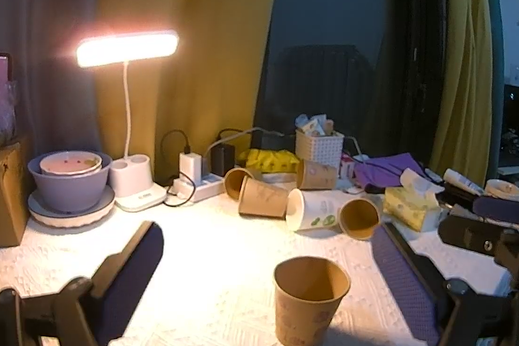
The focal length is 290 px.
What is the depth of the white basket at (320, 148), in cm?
74.7
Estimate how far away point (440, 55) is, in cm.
106.8
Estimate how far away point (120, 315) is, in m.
0.070
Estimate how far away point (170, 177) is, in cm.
60.8
